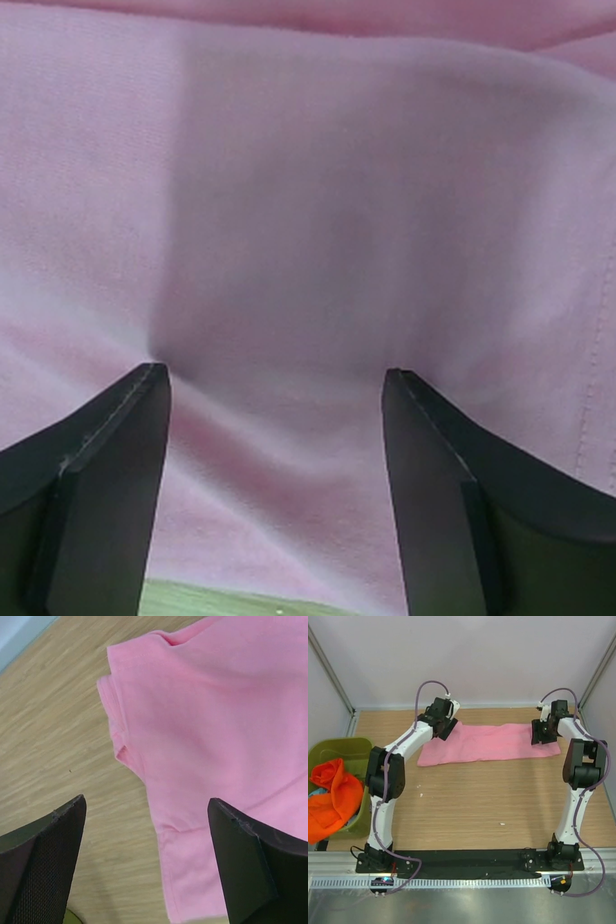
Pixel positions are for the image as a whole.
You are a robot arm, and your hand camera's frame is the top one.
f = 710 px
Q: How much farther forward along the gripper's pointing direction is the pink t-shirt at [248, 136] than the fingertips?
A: 36 mm
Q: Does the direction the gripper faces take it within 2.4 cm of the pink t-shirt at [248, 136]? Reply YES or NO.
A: NO
